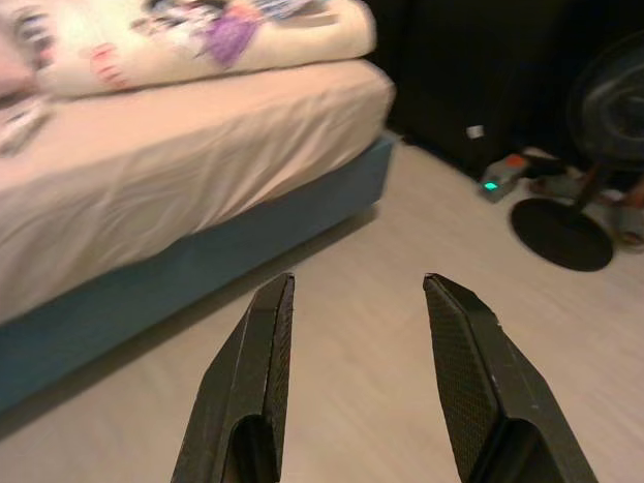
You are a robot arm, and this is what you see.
Is point (79, 383) nearer the camera than point (622, 115), or is it the reverse? Answer in JSON. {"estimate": "point (79, 383)"}
Is point (189, 441) nearer the camera than point (262, 100), or is it the reverse? Answer in JSON. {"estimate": "point (189, 441)"}
Is point (215, 400) nearer the camera than point (127, 429), or is it the reverse? Answer in JSON. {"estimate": "point (215, 400)"}
